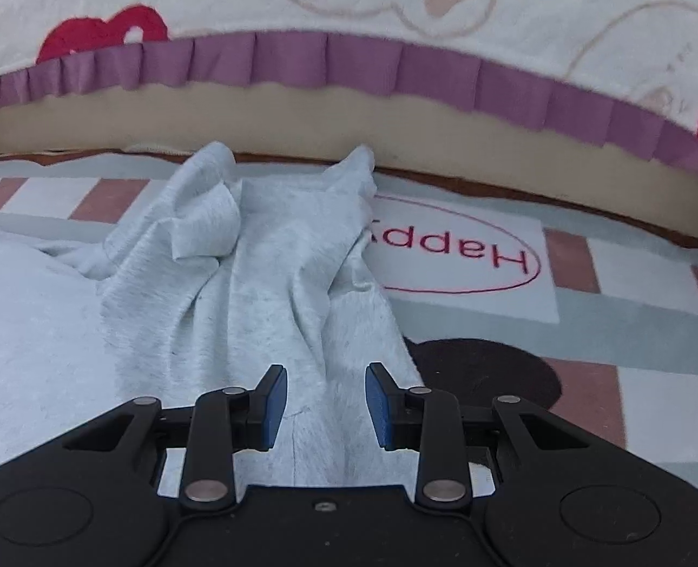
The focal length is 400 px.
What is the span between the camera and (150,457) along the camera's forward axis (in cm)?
6.9

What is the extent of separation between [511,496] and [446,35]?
0.29m

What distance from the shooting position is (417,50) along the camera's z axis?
260 millimetres

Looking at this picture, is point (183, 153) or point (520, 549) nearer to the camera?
point (520, 549)

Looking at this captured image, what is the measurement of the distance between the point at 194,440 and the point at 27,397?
221mm

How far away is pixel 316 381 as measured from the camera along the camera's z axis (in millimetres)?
218

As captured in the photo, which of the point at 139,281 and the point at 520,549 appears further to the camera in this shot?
the point at 139,281

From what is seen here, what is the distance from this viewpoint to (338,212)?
0.956 ft

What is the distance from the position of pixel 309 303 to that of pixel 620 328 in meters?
0.23

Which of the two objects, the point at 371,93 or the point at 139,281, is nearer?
the point at 139,281

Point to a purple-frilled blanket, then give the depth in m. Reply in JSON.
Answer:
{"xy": [277, 63], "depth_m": 0.289}

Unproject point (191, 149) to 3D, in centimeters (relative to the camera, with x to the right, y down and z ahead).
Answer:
(-15.8, -13.7, 37.3)

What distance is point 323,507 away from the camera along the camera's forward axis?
0.06 m

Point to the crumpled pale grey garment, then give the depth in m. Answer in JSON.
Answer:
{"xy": [250, 287], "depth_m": 0.256}

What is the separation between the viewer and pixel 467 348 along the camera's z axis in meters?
0.24

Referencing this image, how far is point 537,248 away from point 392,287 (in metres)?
0.13

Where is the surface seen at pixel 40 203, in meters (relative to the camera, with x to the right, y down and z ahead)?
(-0.326, -0.086, 0.333)

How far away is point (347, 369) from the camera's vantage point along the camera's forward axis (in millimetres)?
223

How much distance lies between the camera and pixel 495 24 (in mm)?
229

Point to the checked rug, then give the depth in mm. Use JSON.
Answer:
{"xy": [656, 320], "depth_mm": 253}
